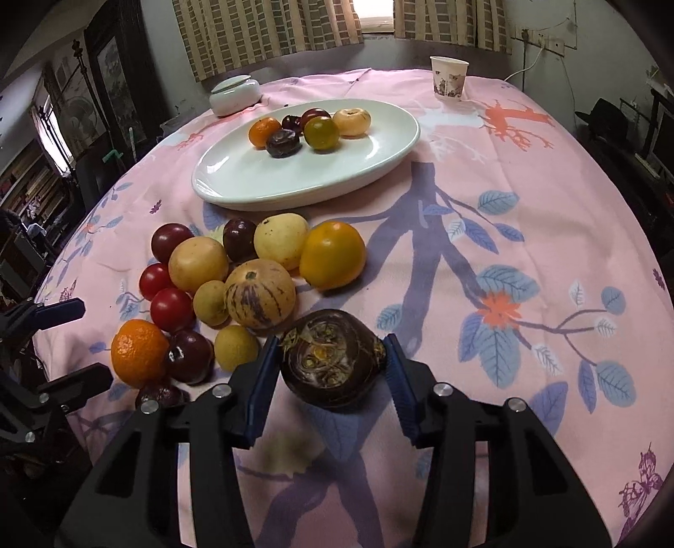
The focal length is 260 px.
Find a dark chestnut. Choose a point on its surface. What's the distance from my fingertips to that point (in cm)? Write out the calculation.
Where the fingertips would meet: pixel (336, 347), depth ≈ 12.9 cm
Dark chestnut: pixel (332, 359), depth ≈ 10.0 cm
Forward = object depth − fingertip depth = 10.0 − 12.9 = -2.9 cm
Right of the fingertips ≈ -0.2 cm
Down from the fingertips ≈ -0.3 cm
Distance = √(forward² + right² + down²) = √((-2.9)² + (-0.2)² + (-0.3)²) = 2.9 cm
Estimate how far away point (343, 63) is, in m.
0.90
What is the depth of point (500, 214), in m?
0.17
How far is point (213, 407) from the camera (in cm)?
6.6
